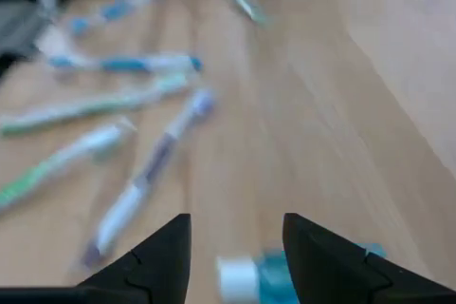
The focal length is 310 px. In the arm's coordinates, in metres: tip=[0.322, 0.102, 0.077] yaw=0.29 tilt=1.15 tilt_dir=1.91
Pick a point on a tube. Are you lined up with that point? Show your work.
Tube: pixel (267, 279)
Spot straight below the gripper: (244, 301)
Error right in the image ≈ 0.013 m
Error up in the image ≈ 0.009 m
Image right, in the arm's axes = (cos(yaw), sin(yaw)) = (cos(0.29), sin(0.29)) = (0.958, 0.286)
Image up, in the arm's axes = (-sin(yaw), cos(yaw)) = (-0.286, 0.958)
Move = error right × image right + error up × image up = 0.013 × (0.958, 0.286) + 0.009 × (-0.286, 0.958) = (0.010, 0.012) m
Target = tip + move = (0.322, 0.102) + (0.010, 0.012) = (0.332, 0.114) m
Distance to move = √(0.010² + 0.012²) = 0.016 m
Lined up (within 0.02 m)? 0.016 < 0.02, so yes
